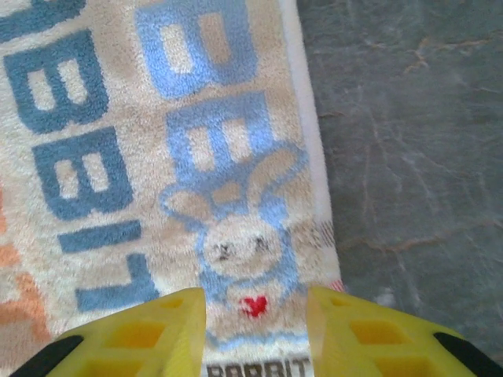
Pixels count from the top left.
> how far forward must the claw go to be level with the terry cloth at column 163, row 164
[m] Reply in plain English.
The forward distance from the fingertips along the approach axis to the terry cloth at column 163, row 164 is 0.048 meters.
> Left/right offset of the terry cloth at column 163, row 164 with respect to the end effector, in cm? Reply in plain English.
The lateral move that lines the hand up with the terry cloth at column 163, row 164 is 3.8 centimeters to the left.
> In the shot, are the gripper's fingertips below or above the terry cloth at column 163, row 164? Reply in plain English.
In the shot, the gripper's fingertips are below the terry cloth at column 163, row 164.
